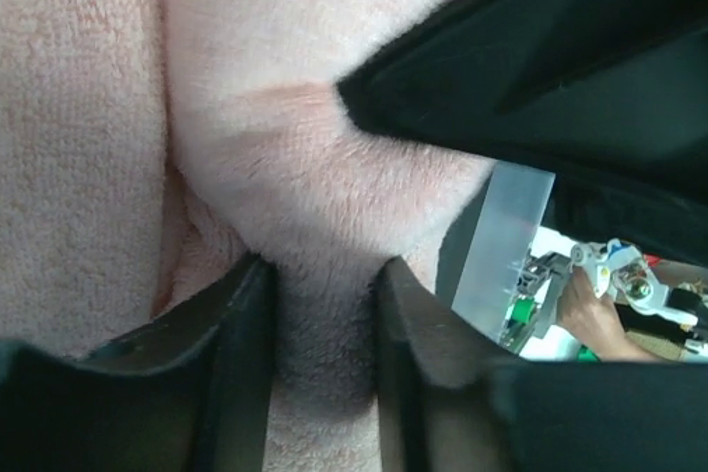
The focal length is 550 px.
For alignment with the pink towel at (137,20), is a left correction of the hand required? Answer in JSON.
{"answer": true}
